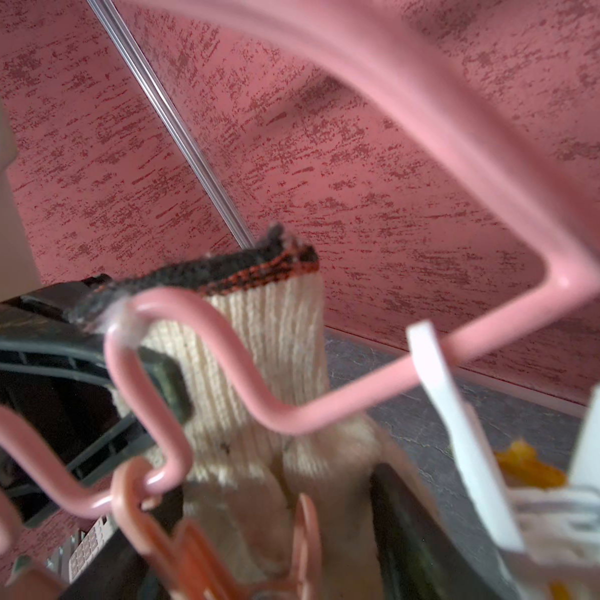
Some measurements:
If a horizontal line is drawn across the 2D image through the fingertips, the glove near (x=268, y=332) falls above it.
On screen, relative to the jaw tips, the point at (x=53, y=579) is lower.
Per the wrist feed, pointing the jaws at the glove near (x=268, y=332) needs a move up.
